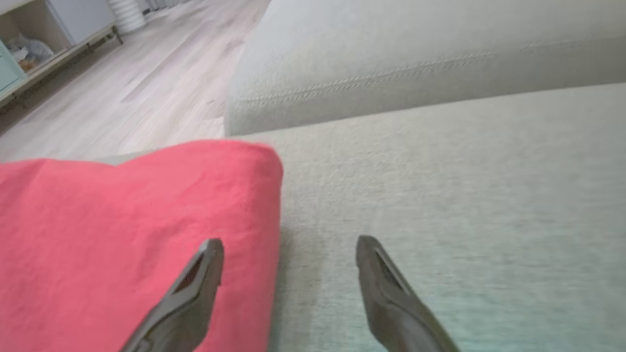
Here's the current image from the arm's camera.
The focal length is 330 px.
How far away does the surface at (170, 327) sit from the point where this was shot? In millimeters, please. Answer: 68 mm
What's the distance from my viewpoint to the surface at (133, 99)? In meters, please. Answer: 1.562 m
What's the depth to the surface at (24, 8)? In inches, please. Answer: 80.0 in
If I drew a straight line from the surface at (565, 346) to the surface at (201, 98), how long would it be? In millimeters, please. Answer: 1435 mm
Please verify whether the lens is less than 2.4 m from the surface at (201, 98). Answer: yep
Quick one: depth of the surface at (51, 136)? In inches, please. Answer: 57.3 in
